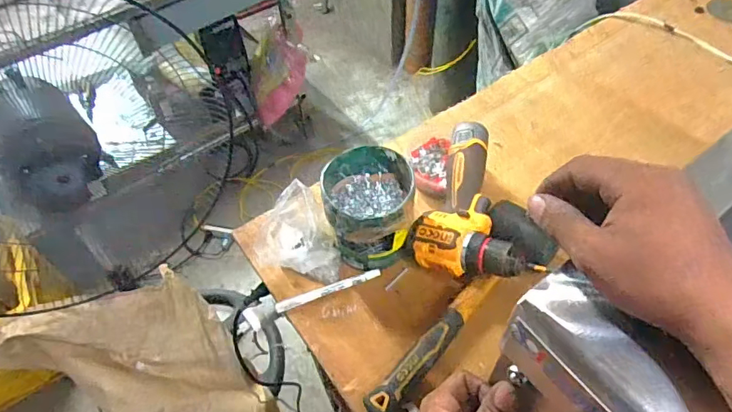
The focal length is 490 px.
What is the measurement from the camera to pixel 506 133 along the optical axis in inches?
30.89

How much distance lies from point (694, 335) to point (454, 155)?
17.00 inches

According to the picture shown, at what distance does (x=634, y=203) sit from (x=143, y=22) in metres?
1.652

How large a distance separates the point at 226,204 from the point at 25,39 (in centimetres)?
77.5

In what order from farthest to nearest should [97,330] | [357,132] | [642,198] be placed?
[357,132] → [97,330] → [642,198]

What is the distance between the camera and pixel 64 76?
160.0 cm

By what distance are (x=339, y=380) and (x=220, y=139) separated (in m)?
1.279

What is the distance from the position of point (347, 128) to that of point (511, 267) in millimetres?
1424

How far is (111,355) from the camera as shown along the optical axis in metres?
0.912

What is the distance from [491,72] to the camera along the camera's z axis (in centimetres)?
137.9

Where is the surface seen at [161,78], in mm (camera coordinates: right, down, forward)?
(-667, -417, 1596)

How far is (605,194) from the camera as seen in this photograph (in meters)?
0.282

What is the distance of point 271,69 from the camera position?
1.684m

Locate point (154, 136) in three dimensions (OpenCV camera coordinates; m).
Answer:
(-0.696, -0.230, 1.618)

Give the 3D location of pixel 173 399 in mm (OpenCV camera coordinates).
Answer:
(-378, 379, 967)

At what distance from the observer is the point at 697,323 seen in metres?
0.242

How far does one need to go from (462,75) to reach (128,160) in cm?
112.9

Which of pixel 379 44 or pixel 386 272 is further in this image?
pixel 379 44

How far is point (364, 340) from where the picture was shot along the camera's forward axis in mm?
603

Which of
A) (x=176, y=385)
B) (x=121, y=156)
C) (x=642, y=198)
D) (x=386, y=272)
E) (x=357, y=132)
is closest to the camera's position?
(x=642, y=198)

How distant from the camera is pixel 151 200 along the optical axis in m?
1.514

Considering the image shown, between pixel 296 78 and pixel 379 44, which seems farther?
pixel 379 44

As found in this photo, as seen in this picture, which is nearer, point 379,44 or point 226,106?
point 226,106
